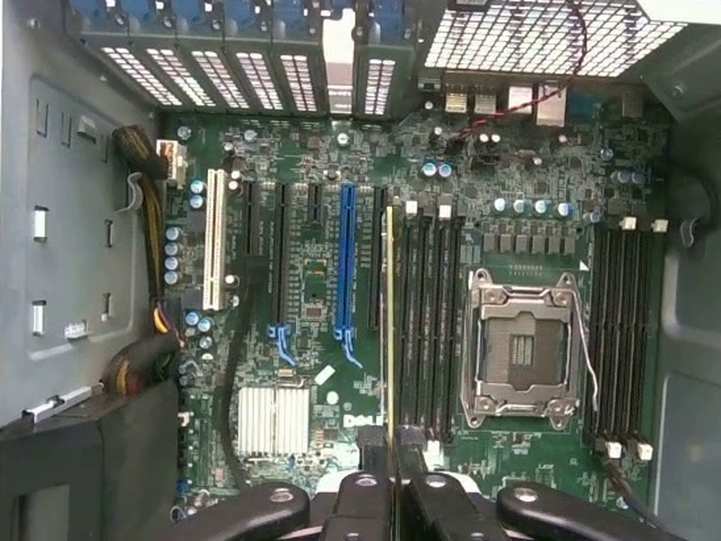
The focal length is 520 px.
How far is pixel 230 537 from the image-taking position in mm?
86

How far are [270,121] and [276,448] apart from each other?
0.207m

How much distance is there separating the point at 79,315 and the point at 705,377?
338 millimetres

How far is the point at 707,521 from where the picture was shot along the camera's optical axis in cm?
28.7

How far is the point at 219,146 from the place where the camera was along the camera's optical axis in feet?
1.085

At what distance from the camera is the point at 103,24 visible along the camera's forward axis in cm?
22.0

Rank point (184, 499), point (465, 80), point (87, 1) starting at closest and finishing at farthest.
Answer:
point (87, 1)
point (465, 80)
point (184, 499)

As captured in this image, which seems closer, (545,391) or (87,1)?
(87,1)

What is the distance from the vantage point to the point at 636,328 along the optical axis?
1.090ft

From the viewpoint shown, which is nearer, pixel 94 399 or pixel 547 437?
pixel 94 399

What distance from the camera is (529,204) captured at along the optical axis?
0.333 m

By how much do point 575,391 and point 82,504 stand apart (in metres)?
0.283

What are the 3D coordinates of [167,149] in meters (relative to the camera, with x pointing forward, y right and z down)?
(0.304, -0.112, -0.071)

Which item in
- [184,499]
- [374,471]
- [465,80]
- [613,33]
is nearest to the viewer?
[374,471]

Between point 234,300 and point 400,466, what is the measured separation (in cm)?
22.2

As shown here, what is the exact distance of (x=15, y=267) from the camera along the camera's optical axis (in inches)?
7.69

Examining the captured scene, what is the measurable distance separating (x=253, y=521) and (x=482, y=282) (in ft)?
0.866

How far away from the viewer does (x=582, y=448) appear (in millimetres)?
335

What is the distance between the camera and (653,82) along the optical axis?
0.280 metres

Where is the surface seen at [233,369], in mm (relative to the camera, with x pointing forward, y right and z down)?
(326, -80, 62)

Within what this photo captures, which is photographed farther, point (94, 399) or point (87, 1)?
point (94, 399)

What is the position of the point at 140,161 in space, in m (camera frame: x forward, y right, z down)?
(0.266, -0.113, -0.056)

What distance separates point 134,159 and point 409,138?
164 mm
